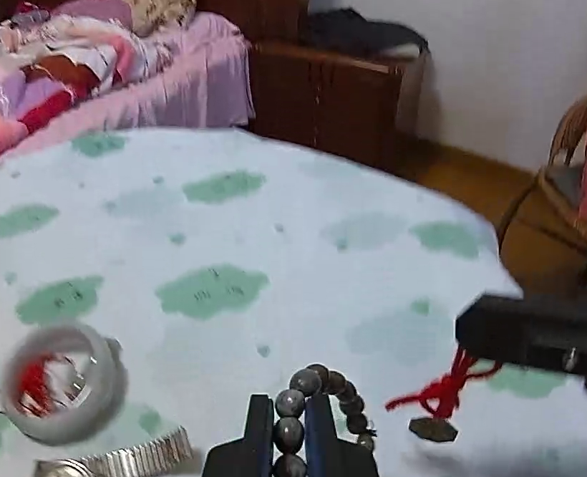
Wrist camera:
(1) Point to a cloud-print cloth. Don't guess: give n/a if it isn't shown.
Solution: [209, 246]
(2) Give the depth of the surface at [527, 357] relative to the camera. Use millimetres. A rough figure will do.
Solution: 109
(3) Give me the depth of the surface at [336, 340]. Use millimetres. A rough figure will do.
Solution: 251
